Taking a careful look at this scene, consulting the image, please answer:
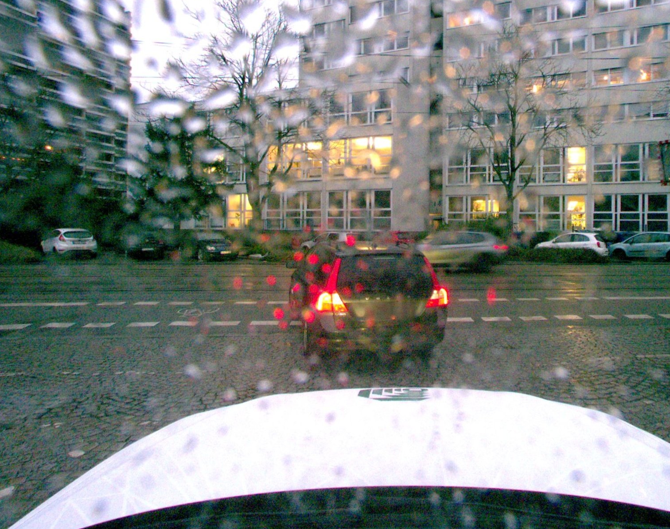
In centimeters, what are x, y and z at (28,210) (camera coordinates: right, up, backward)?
(-1808, 338, -2808)

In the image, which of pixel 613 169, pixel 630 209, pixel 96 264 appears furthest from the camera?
pixel 630 209

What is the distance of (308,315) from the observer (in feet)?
16.8

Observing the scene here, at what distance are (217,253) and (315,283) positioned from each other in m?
16.2

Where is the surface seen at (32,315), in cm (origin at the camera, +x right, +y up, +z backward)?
(-559, -90, -900)

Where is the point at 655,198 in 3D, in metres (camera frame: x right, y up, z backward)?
(26.11, 5.18, -31.60)

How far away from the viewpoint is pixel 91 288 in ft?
39.5

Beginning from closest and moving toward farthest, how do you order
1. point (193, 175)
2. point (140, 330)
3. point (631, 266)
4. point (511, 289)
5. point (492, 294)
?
1. point (140, 330)
2. point (492, 294)
3. point (511, 289)
4. point (631, 266)
5. point (193, 175)

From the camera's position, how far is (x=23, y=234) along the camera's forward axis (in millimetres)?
27807

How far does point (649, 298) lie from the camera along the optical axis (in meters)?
9.18

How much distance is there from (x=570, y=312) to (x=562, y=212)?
89.4ft

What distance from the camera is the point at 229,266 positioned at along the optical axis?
18110 mm

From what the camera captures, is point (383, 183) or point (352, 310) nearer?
point (352, 310)

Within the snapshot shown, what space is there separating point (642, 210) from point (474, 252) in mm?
22574

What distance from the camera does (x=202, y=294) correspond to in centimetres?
1093

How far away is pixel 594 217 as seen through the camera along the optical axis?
30.3 metres

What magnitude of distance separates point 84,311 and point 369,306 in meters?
6.70

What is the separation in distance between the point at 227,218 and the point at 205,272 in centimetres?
2144

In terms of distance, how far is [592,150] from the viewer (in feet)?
97.9

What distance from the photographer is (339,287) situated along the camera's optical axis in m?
5.13

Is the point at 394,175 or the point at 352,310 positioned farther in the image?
the point at 394,175

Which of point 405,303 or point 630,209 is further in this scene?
point 630,209

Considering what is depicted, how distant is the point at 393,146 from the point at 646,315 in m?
22.8
